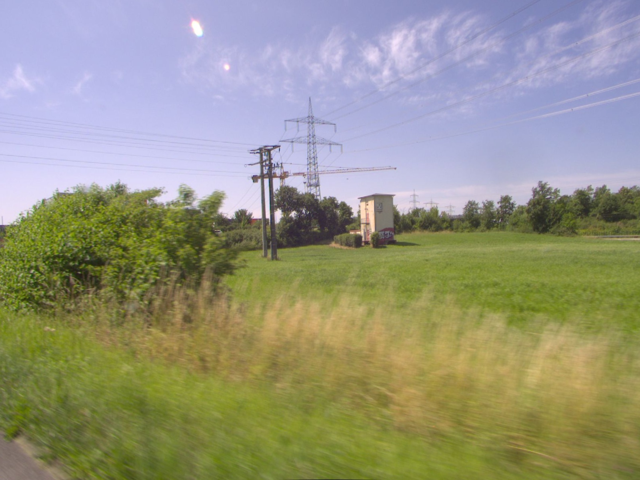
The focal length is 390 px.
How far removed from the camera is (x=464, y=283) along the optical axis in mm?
19525

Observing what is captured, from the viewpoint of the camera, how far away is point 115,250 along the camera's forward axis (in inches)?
317

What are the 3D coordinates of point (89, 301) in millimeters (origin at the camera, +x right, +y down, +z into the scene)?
(-4695, 1216, 8095)

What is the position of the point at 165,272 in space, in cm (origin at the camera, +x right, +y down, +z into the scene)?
(-279, 56, 719)

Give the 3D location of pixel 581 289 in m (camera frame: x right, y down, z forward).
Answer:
(11.97, 2.18, 17.62)

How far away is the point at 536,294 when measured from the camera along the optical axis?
16649 mm

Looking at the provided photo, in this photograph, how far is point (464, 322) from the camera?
41.8 feet

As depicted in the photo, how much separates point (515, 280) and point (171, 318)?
1902 cm

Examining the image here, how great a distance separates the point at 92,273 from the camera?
8815 mm

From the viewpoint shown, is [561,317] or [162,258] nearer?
[162,258]

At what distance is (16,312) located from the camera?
891 centimetres

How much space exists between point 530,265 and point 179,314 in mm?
29127

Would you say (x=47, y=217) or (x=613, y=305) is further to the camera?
(x=613, y=305)

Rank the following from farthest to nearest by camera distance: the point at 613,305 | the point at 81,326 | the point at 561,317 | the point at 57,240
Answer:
the point at 613,305 > the point at 561,317 > the point at 57,240 > the point at 81,326

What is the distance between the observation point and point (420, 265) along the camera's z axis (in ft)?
106

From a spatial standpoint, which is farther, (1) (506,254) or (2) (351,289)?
(1) (506,254)

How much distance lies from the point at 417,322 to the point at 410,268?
58.4 ft

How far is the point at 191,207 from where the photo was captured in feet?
24.3

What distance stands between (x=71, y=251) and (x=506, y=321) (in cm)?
1226

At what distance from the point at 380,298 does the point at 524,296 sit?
6.15 meters

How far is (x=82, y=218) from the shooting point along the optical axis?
365 inches

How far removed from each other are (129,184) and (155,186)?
3207 millimetres

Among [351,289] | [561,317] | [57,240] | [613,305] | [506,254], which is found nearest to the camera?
[57,240]
